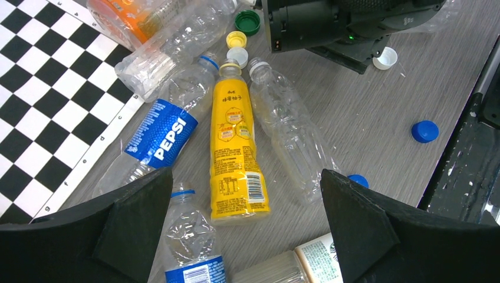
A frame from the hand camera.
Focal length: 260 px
(1) How far are the gripper fingertips from the bottle at pixel (299, 144), in meters?
Solution: Distance is 0.165 metres.
(2) What's the remaining forward stroke to the white cap at pixel (388, 61), in meters?
Solution: About 0.248 metres, forward only.
(3) Estimate how far the white cap at pixel (388, 61) sits to the left or right of the gripper tips. Report lengths in meters.
Solution: About 0.208 metres right.
(4) Tell me which way, left or right, the TCP should go for the blue cap at pixel (424, 129).
Solution: For the blue cap at pixel (424, 129), it's right.
